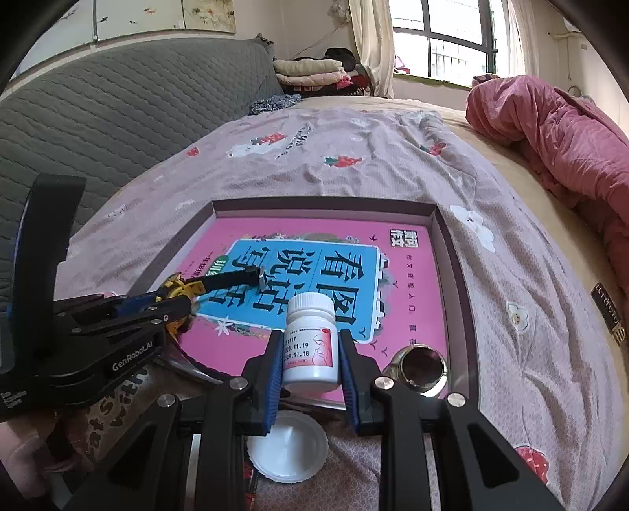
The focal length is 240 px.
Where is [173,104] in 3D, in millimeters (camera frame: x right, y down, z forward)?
(-541, -668, 650)

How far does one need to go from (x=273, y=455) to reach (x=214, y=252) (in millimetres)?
229

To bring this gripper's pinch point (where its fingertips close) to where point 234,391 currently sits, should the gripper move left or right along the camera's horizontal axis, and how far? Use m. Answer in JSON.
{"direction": "left", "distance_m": 0.027}

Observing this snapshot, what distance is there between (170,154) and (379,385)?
0.967 meters

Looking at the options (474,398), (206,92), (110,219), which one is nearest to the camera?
(474,398)

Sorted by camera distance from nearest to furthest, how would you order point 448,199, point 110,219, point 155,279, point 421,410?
point 421,410
point 155,279
point 448,199
point 110,219

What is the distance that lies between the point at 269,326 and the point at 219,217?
0.211 metres

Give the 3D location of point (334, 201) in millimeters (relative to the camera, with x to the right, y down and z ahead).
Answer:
(27, -89, 280)

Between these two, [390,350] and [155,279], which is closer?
[390,350]

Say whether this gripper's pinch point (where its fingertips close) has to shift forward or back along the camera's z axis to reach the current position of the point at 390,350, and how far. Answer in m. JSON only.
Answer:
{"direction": "forward", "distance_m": 0.035}

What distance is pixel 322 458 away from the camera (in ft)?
0.383

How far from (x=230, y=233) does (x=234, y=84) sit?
1.205 meters

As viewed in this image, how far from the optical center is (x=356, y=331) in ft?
0.589

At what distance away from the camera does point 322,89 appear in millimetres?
1394

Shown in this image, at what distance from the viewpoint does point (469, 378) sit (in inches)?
4.66

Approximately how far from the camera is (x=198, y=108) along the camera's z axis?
77.5 cm

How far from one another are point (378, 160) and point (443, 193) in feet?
0.501

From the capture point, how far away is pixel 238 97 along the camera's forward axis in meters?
0.995

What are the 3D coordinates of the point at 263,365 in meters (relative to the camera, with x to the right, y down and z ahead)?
(-0.019, 0.035, 0.088)

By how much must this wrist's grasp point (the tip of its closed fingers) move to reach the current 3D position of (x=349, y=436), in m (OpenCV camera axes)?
(0.024, 0.071, 0.004)

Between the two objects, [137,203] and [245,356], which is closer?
[245,356]

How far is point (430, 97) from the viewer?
6.244 ft

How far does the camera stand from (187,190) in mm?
422

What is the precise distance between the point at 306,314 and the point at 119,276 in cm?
31.2

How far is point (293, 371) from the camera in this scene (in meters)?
0.096

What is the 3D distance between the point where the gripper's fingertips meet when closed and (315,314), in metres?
0.022

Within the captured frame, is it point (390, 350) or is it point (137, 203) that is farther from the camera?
point (137, 203)
